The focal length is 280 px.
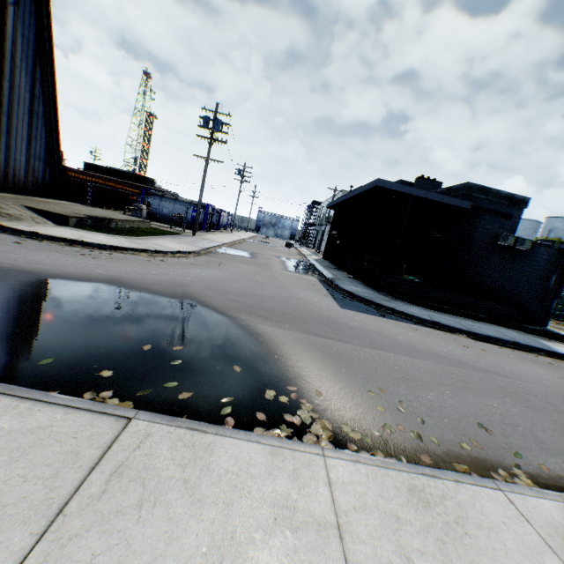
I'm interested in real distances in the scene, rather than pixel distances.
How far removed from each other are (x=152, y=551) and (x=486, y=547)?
2.51 metres

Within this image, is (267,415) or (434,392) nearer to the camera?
(267,415)

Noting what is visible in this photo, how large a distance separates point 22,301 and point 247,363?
4.09 meters

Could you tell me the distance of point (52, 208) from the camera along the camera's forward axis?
1376 cm

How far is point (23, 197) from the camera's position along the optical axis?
609 inches

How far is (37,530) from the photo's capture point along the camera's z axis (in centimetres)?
167

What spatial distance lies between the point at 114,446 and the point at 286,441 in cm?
155

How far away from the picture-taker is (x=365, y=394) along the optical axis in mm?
4570

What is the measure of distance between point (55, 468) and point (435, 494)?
10.5 feet

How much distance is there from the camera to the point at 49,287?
582cm

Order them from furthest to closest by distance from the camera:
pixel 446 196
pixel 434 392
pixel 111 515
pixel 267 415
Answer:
1. pixel 446 196
2. pixel 434 392
3. pixel 267 415
4. pixel 111 515

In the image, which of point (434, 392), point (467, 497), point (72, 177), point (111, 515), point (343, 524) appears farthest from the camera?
point (72, 177)

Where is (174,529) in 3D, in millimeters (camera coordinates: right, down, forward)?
(-699, 1614, 1842)

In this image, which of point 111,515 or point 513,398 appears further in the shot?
point 513,398

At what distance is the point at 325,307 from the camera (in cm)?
997

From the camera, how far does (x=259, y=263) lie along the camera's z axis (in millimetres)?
17047

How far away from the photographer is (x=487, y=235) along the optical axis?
54.8 feet

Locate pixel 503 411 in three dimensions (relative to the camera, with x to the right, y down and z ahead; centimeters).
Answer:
(403, 236, 513)

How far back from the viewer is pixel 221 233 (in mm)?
35719

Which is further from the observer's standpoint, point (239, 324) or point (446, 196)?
point (446, 196)

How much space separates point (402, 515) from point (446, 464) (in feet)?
4.74

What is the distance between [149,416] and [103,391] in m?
0.88

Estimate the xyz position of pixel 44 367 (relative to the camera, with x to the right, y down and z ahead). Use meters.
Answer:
(-2.85, 1.03, 3.38)
